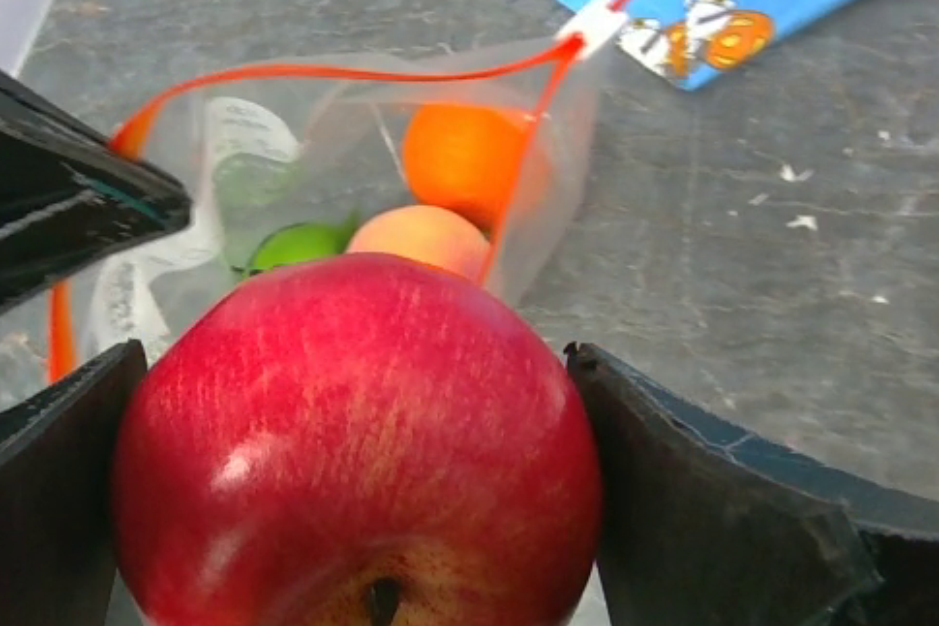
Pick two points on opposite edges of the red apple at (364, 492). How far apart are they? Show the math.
True size ≈ 7.1 cm
Edge pixels: (113, 492), (599, 492)
Size in the image = 599 − 113 = 486 px
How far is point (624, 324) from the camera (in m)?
0.38
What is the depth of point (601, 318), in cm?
38.6
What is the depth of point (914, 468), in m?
0.31
